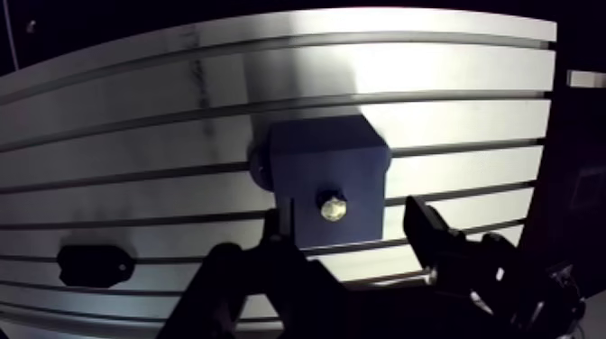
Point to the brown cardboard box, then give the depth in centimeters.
This image doesn't seem to have a brown cardboard box in it.

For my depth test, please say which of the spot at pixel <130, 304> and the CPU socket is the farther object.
I can't spot any CPU socket.

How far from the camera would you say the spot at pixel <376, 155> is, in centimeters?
21.5 cm.

